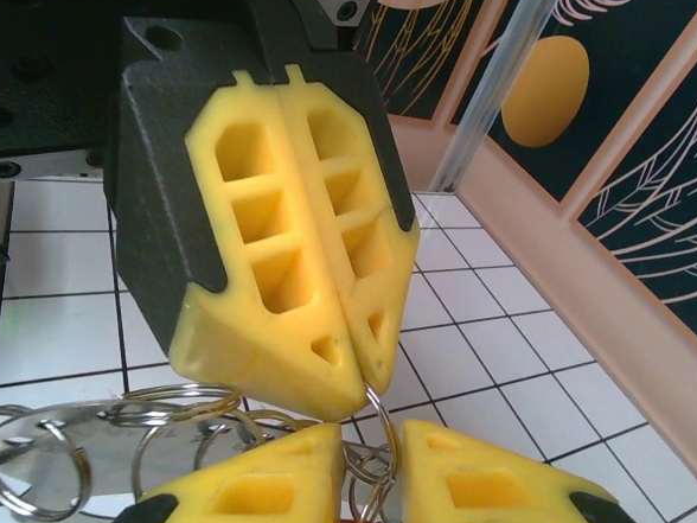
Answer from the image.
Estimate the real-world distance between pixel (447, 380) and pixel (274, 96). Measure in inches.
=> Roughly 19.9 inches in a straight line.
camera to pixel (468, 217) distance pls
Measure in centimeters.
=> It's about 86.0 centimeters away.
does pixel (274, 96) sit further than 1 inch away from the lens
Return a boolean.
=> true
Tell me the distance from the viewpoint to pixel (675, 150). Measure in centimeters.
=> 59.9 centimeters or so.
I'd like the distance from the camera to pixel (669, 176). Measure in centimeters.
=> 60.5 centimeters or so.
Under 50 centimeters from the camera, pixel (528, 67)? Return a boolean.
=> false
